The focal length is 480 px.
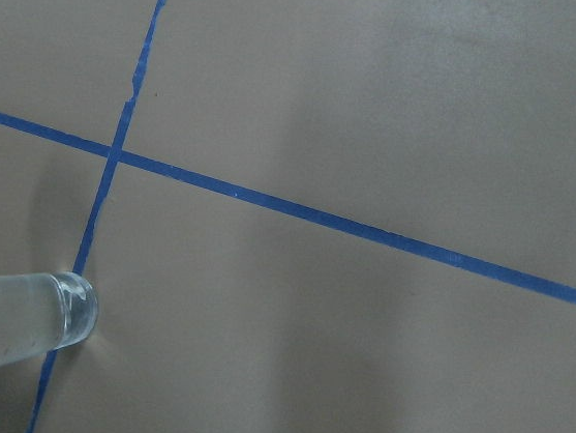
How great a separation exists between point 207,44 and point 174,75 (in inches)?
1.46

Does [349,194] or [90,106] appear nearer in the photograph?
[349,194]

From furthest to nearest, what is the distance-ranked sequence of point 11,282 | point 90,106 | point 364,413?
point 90,106
point 364,413
point 11,282

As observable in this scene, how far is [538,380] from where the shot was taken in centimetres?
32.8

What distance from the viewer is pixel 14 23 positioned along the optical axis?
1.378ft

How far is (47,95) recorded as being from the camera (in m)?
0.411

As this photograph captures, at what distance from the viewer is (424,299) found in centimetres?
34.4

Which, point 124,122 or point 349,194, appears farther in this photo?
point 124,122

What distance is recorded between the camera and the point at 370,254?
1.154ft

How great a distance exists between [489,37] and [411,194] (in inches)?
4.87

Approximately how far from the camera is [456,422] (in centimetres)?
33.7

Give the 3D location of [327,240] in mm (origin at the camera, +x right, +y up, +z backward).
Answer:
(29, -18, -358)

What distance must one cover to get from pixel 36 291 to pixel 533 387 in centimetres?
34.7

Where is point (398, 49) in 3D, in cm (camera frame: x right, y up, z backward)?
(8.2, 12.4, -35.3)

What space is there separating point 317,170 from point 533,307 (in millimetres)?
175

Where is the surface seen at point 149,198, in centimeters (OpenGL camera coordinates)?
(-11.3, 1.5, -38.8)

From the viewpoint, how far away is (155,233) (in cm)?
38.5

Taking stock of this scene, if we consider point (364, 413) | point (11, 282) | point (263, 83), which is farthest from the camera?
point (263, 83)

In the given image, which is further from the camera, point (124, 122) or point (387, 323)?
point (124, 122)

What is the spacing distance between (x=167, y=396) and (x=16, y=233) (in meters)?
0.193

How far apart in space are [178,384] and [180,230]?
0.396 feet

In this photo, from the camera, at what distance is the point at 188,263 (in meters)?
0.379

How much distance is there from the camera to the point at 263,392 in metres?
0.364
